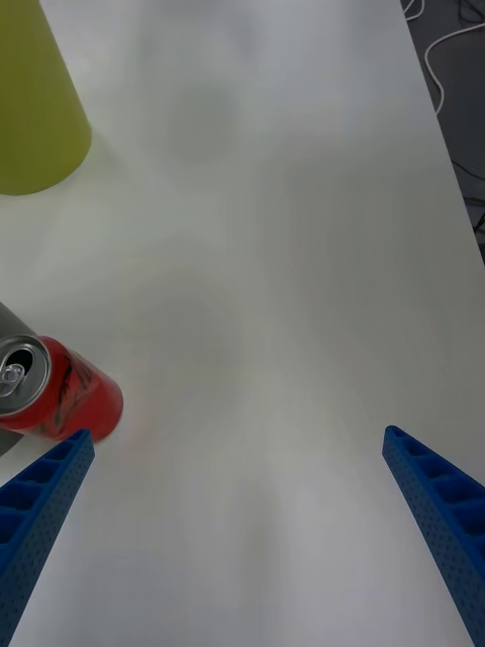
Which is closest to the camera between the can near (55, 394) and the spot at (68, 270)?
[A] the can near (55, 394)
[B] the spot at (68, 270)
A
